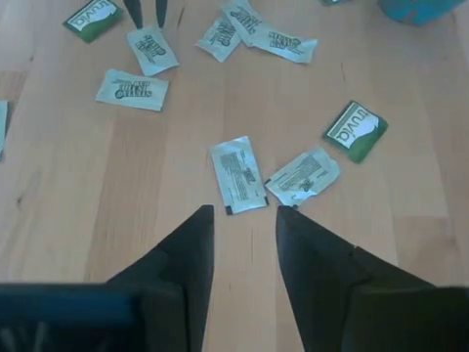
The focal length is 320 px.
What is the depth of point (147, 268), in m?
0.063
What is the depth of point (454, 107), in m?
0.294
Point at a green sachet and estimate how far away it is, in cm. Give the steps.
Pixel: (355, 132)
Edges: (338, 117), (374, 145)
Size in the image = √((374 − 338)² + (145 − 117)²) = 46 px
True size ≈ 3.9 cm
Distance = focal length × true size / size in the image = 320 × 3.9 / 46 = 27.1 cm
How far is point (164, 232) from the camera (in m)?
0.246
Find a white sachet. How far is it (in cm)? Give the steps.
Pixel: (131, 91)
Edges: (101, 84), (164, 98)
Size in the image = √((164 − 101)² + (98 − 84)²) = 65 px
True size ≈ 6.2 cm
Distance = focal length × true size / size in the image = 320 × 6.2 / 65 = 30.5 cm
